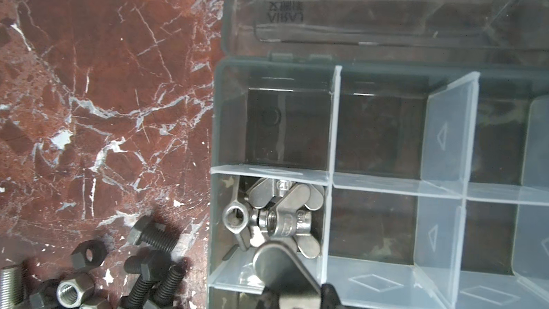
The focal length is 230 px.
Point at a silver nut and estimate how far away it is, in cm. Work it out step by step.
Location: (76, 286)
Edges: (65, 278), (84, 300)
Apparent size = √((84 - 65)² + (300 - 278)²) = 29 px
True size ≈ 2.4 cm
Distance = focal length · true size / apparent size = 230 · 2.4 / 29 = 19.0 cm
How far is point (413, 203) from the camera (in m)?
0.185
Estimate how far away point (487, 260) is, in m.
0.182
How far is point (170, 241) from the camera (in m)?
0.198
